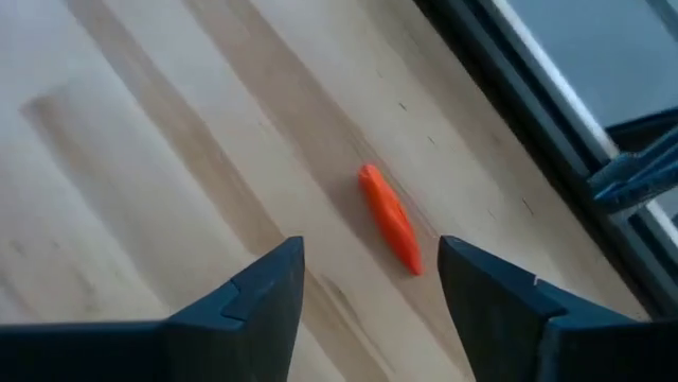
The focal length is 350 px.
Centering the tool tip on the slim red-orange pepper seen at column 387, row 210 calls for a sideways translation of 0.8 centimeters to the right.
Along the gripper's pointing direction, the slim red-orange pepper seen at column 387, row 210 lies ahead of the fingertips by 5.0 centimeters.
